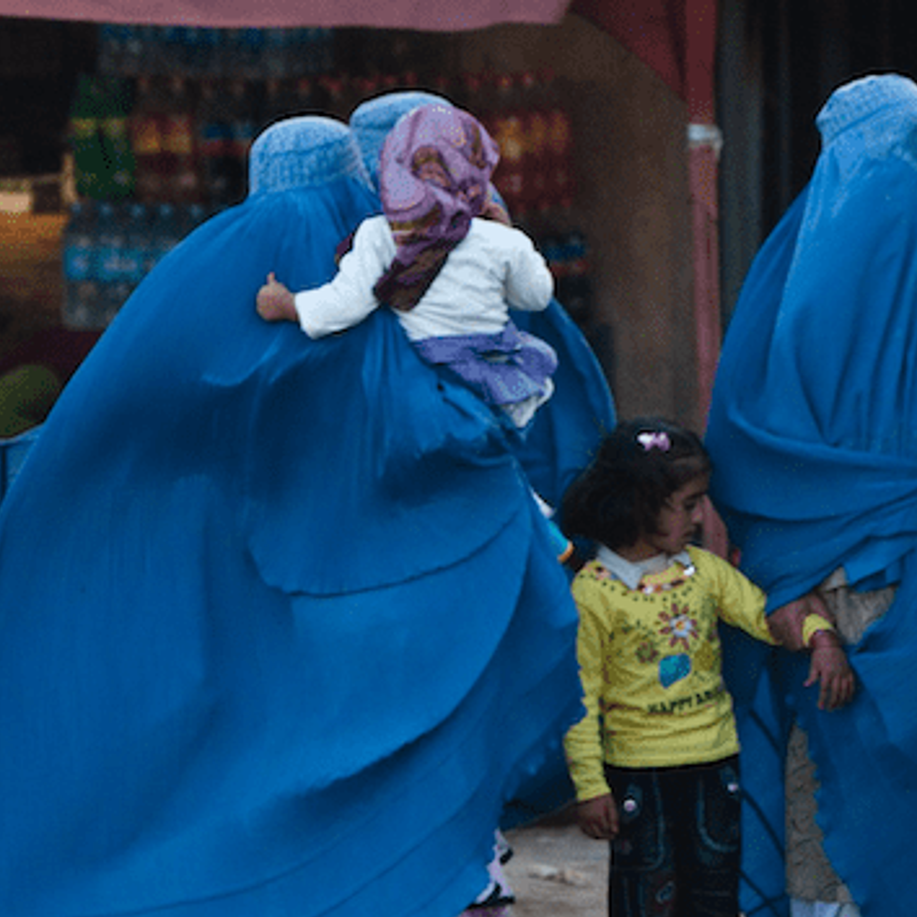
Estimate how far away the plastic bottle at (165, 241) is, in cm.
1617.2
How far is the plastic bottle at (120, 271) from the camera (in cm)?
1610.9
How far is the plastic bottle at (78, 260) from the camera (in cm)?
1618.7
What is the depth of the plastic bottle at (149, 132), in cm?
1615.6
